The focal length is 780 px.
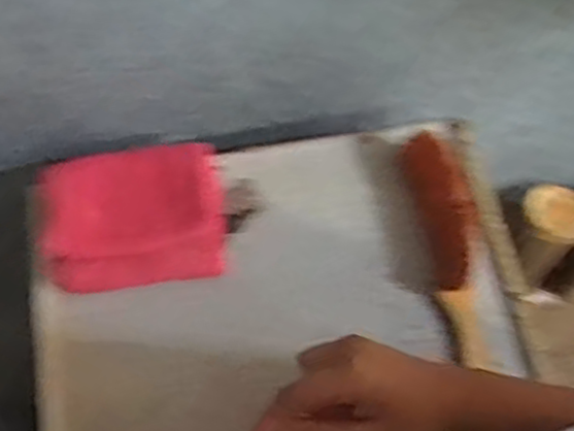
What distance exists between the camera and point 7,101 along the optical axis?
25.05 inches

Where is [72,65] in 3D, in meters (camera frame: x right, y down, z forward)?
(-0.169, -0.118, 0.612)

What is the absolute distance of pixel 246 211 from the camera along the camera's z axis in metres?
0.68

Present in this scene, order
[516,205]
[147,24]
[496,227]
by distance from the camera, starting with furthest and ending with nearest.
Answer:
[516,205], [496,227], [147,24]

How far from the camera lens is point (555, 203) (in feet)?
3.12

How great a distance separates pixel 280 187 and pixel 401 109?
16.0 cm

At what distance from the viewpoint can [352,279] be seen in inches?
25.89

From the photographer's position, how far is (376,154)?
0.70m

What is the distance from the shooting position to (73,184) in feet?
2.11

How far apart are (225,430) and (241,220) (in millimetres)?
179

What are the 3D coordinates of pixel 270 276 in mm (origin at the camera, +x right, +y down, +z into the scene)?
(-14, 52, 666)

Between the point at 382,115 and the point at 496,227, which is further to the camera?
the point at 382,115

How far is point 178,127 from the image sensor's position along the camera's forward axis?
71.8cm

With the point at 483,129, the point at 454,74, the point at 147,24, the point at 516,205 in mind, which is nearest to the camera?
the point at 147,24

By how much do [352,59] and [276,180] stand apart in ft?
0.41

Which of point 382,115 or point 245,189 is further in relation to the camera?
point 382,115

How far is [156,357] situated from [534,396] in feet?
0.97

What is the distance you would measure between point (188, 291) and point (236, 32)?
21.7 centimetres

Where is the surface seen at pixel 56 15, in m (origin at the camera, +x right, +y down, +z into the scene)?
(-0.166, -0.144, 0.560)

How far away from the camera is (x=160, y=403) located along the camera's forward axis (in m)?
0.62

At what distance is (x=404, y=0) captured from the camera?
636 mm

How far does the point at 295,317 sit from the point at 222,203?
0.11 metres
